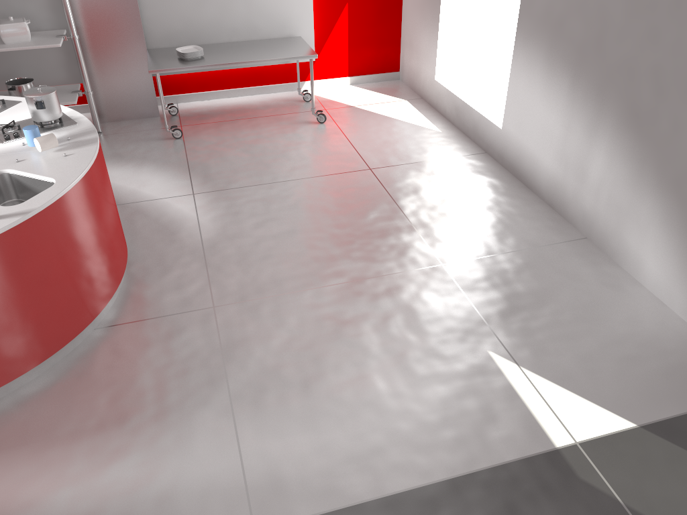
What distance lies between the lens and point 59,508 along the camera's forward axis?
2.50 metres

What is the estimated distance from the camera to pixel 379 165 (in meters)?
5.19

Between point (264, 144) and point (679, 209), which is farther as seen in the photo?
point (264, 144)

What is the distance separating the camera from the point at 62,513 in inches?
97.7

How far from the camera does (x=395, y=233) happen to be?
427 cm

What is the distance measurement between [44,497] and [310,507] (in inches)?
45.0

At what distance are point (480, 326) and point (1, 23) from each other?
4717 millimetres

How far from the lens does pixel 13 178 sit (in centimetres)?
321

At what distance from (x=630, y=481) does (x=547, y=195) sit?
97.4 inches

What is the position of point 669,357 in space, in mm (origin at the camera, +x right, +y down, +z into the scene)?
(1757, 536, 3203)

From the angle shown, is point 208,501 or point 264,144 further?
point 264,144

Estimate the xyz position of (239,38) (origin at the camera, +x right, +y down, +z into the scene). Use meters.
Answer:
(-1.06, -2.24, 6.07)

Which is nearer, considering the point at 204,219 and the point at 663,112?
the point at 663,112

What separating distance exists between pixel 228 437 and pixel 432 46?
469cm

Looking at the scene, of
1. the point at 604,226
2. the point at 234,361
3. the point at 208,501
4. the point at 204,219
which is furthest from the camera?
the point at 204,219

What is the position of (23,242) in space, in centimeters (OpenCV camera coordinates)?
(-151, -7, 280)

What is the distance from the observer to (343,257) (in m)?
4.02

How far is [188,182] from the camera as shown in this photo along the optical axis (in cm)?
496

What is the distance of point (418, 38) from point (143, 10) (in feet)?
9.22

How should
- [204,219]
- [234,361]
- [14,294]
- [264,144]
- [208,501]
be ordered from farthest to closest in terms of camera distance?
[264,144], [204,219], [234,361], [14,294], [208,501]

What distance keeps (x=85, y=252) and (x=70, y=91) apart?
3.10 meters

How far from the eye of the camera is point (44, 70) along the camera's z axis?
5718 millimetres

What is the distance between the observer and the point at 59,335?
314 centimetres
